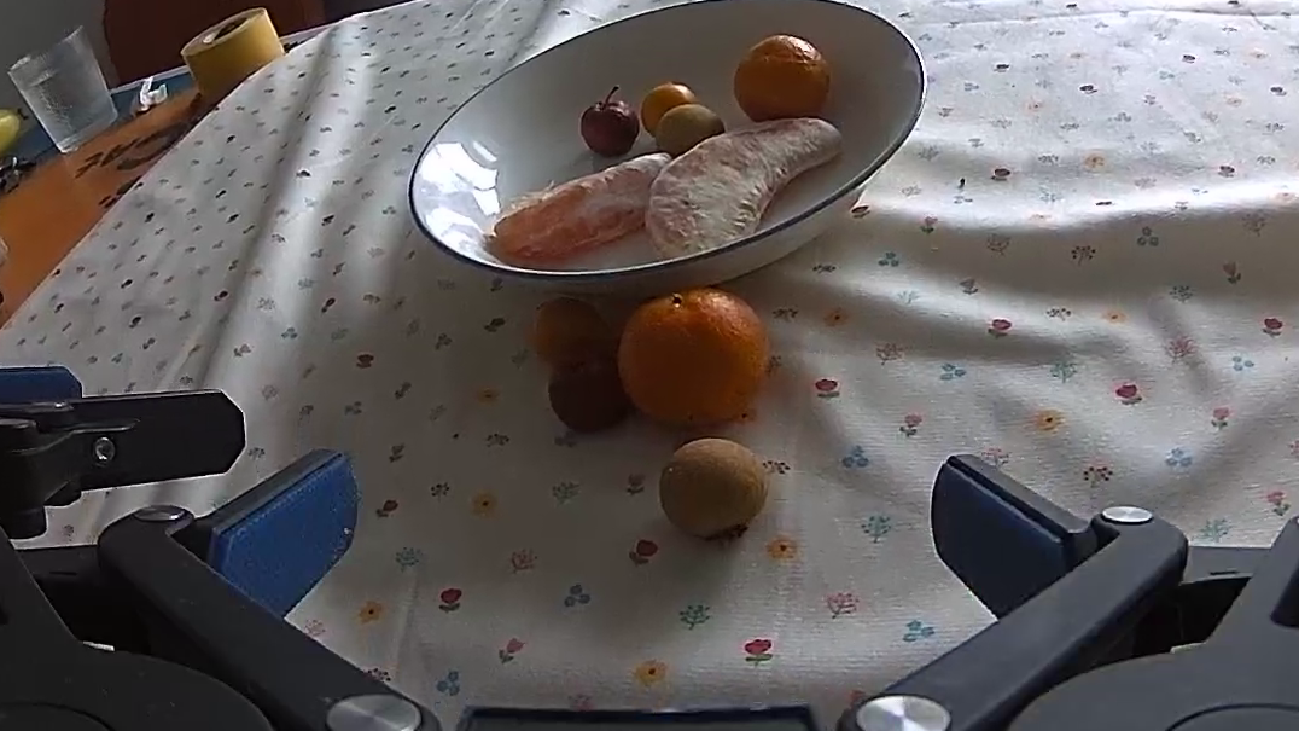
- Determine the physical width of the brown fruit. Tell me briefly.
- The brown fruit: about 2.9 centimeters.
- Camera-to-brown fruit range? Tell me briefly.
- The brown fruit sits about 22.1 centimeters away.
